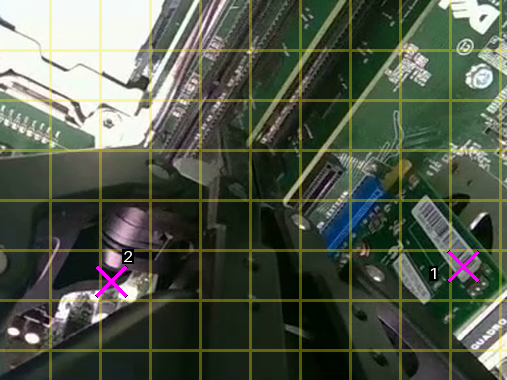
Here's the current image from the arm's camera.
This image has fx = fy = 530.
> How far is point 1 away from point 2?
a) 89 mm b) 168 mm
a
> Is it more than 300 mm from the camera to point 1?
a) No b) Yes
a
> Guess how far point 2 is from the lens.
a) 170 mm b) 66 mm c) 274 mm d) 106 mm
d
